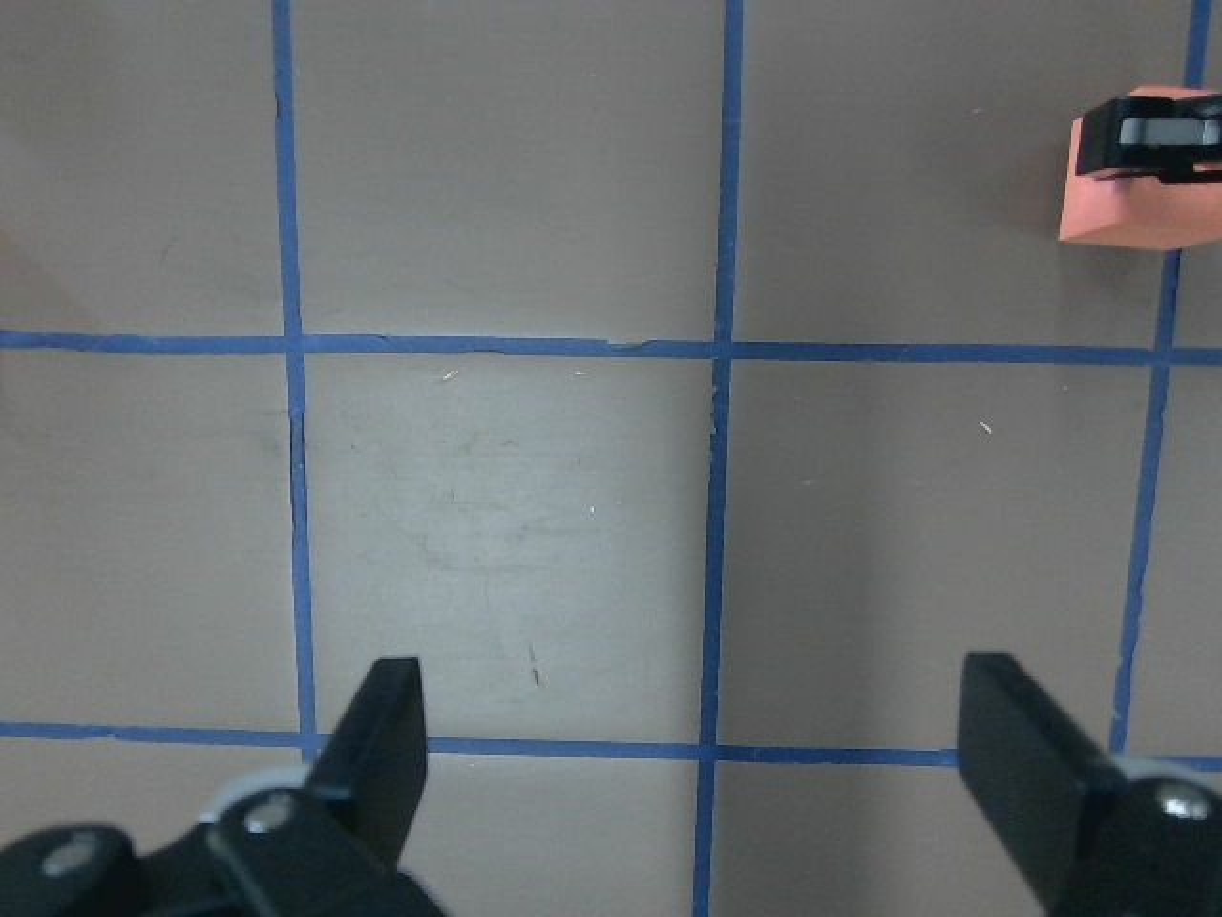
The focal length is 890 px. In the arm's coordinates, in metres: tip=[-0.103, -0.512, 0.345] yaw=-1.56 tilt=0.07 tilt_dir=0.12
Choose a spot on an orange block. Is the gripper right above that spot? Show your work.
Orange block: pixel (1114, 211)
Where the gripper would land: (667, 441)
Error right in the image ≈ 0.211 m
Error up in the image ≈ 0.114 m
Image right, in the arm's axes = (cos(yaw), sin(yaw)) = (cos(-1.56), sin(-1.56)) = (0.011, -1.000)
Image up, in the arm's axes = (-sin(yaw), cos(yaw)) = (1.000, 0.011)
Move = error right × image right + error up × image up = 0.211 × (0.011, -1.000) + 0.114 × (1.000, 0.011) = (0.116, -0.210) m
New position = tip + move = (-0.103, -0.512) + (0.116, -0.210) = (0.013, -0.722) m
Length of the move = √(0.116² + (-0.210)²) = 0.240 m
Lined up (within 0.02 m)? 0.240 ≥ 0.02, so no
